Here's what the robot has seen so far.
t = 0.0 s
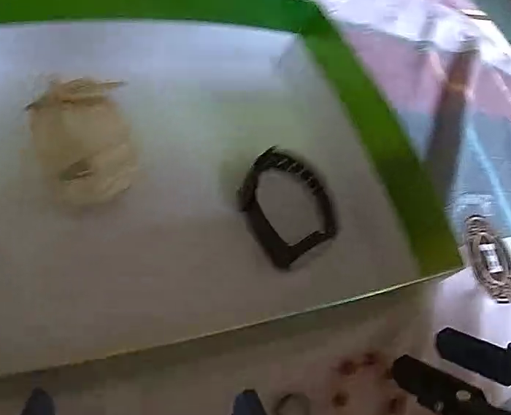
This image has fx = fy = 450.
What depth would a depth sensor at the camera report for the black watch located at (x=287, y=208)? 283 millimetres.
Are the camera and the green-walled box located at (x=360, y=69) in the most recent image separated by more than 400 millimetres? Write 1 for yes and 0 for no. 0
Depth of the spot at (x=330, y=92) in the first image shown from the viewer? 307 millimetres.
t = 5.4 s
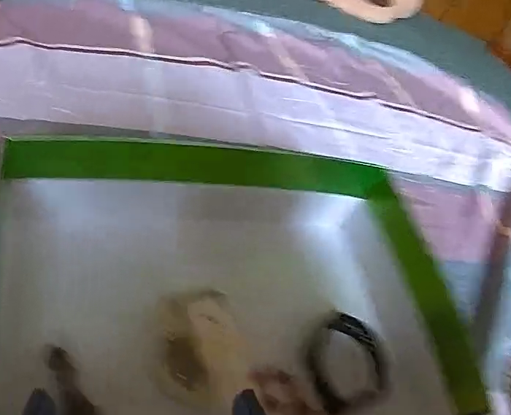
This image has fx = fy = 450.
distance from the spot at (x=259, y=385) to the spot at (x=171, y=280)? 90 millimetres.
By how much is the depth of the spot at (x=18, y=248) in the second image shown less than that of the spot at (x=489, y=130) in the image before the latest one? 233 millimetres.
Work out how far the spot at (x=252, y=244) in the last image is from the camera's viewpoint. 341 millimetres.
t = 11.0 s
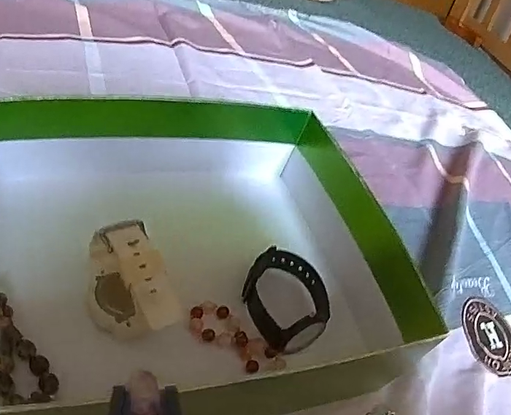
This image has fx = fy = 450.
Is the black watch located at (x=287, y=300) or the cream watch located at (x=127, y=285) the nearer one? The cream watch.
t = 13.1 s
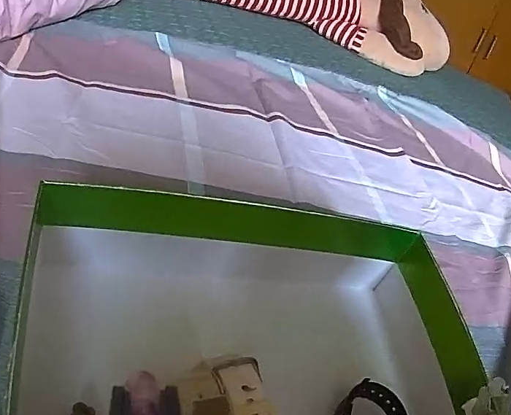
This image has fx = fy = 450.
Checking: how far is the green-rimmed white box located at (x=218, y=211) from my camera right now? 280 millimetres.
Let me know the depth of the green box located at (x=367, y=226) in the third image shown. 309 millimetres.
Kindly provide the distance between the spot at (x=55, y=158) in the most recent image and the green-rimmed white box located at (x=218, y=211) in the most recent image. 177 millimetres.
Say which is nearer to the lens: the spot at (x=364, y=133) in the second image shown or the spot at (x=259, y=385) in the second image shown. The spot at (x=259, y=385) in the second image shown.
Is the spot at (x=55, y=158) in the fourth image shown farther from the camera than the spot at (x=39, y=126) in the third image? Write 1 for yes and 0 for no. 1
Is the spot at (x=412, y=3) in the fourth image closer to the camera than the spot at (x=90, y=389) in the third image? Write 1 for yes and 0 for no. 0
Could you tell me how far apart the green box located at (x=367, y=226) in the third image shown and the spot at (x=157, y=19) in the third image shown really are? 454 millimetres.
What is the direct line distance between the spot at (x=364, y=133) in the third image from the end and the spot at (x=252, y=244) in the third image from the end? 269 millimetres.
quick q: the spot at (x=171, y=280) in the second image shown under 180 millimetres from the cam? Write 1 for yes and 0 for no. 0
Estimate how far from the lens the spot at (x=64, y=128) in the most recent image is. 402 millimetres.
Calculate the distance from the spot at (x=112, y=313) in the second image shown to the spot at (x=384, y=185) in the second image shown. 225 millimetres.
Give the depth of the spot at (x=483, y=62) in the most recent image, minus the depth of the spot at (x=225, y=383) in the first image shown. 1219 millimetres.
